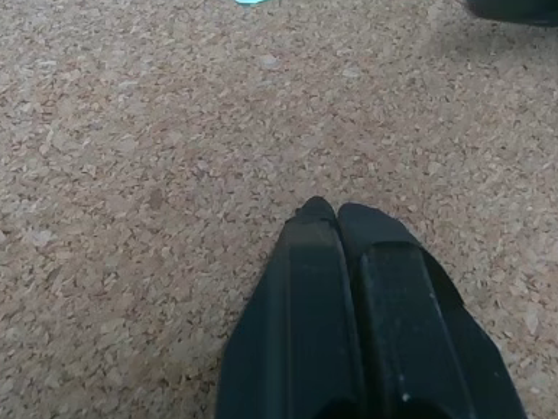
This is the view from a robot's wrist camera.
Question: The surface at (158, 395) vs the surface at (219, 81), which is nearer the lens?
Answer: The surface at (158, 395).

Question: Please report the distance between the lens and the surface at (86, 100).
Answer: About 0.120 metres.

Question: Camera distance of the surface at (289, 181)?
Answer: About 0.112 metres.

